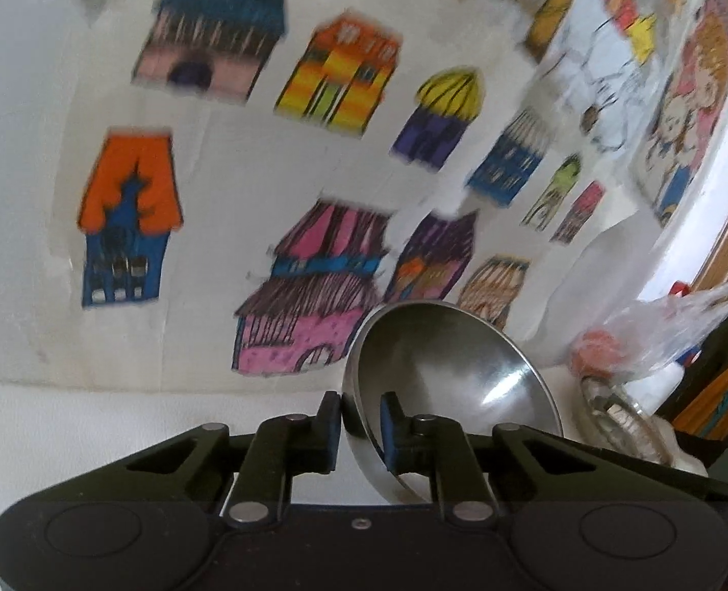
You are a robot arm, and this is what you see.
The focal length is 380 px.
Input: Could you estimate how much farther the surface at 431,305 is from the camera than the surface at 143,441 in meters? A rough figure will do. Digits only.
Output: 0.05
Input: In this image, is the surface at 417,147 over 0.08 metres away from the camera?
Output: yes
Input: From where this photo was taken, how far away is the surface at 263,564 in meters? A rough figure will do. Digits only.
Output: 0.05
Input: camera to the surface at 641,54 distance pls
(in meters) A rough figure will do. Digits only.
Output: 0.19
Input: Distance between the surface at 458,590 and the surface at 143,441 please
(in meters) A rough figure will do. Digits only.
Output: 0.17
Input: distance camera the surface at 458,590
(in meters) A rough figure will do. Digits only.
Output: 0.04
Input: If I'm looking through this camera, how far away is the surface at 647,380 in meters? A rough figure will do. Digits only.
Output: 0.42
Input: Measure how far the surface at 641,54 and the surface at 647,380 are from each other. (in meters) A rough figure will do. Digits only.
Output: 0.42
